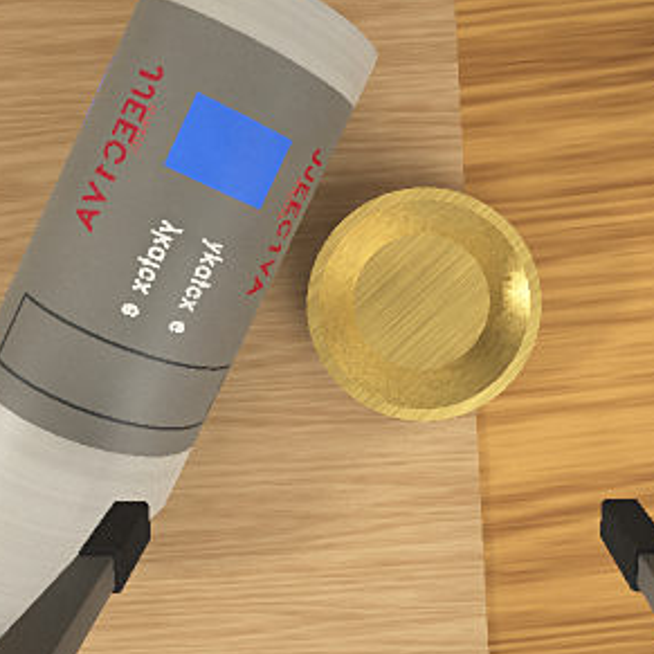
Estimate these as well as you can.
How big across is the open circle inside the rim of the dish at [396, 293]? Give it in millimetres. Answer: 63 millimeters.
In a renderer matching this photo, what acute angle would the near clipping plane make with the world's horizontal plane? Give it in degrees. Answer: 9°.
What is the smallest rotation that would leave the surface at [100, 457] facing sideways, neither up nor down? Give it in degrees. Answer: 63°.
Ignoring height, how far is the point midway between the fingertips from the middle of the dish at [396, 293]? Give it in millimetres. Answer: 42 millimeters.
